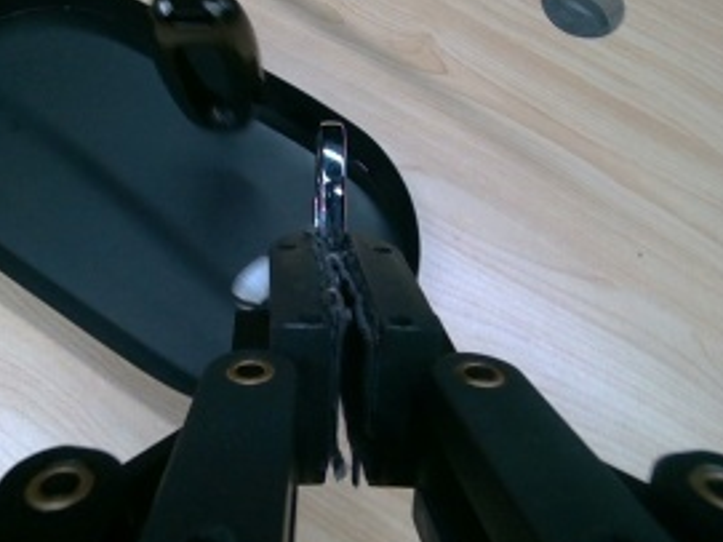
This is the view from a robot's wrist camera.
> I'd like the distance from the camera to the surface at (630, 36).
around 363 mm
> Of the two, the surface at (398, 468) and the surface at (281, 182), which one is farther back?
the surface at (281, 182)
> Are the camera and the surface at (529, 295) separated by more than 180 mm? True or false?
true
> the depth at the surface at (161, 383)?
around 262 mm
> Where along the depth axis is the surface at (684, 260), counting from the camera?
around 326 mm
> Can you estimate how far the surface at (398, 468) is from the surface at (630, 36)?
around 358 mm
> dist the surface at (281, 182) to the surface at (529, 295)?
around 139 mm
> Work out how far the surface at (161, 383) is from the surface at (190, 12).
around 162 mm
